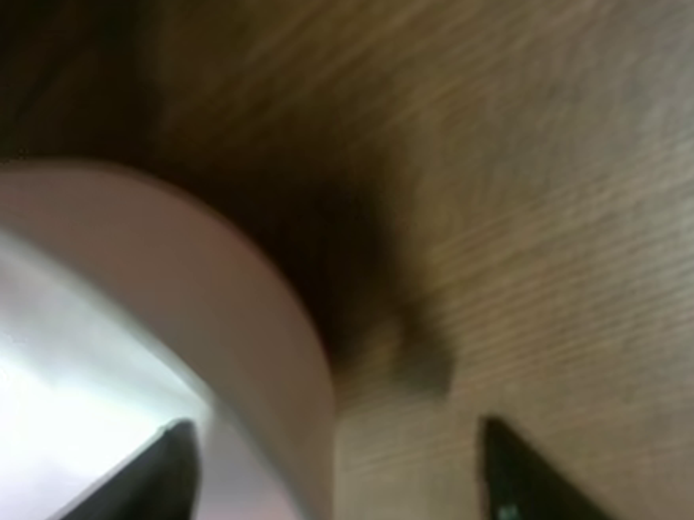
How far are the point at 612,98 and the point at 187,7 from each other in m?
0.07

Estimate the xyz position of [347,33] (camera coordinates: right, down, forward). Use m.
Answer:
(0.000, -0.038, 0.085)

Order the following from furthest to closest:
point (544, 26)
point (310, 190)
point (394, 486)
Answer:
point (394, 486) → point (310, 190) → point (544, 26)

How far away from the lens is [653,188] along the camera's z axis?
8.5cm

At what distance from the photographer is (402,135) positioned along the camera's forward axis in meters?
0.09

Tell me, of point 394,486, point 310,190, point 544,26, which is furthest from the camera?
point 394,486

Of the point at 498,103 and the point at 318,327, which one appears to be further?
the point at 318,327

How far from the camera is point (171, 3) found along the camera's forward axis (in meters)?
0.09

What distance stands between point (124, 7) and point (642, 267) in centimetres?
10.4

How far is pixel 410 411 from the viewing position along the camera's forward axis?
0.12 meters

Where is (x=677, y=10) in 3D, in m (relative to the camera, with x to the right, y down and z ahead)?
(0.047, -0.036, 0.074)

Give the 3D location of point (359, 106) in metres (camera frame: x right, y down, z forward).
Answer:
(0.002, -0.027, 0.090)

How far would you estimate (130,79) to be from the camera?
96 mm

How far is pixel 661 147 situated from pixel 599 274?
0.078 ft

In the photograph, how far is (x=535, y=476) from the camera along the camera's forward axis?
0.07 metres

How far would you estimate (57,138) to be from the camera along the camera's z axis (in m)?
0.11

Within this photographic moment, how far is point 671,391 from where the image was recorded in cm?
10.1

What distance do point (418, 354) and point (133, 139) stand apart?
2.91 inches

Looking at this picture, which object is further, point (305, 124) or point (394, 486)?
point (394, 486)

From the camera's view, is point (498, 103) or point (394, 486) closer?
point (498, 103)

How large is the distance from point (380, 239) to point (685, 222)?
52 mm

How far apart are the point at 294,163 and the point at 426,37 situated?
0.03m

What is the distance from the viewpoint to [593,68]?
0.08m
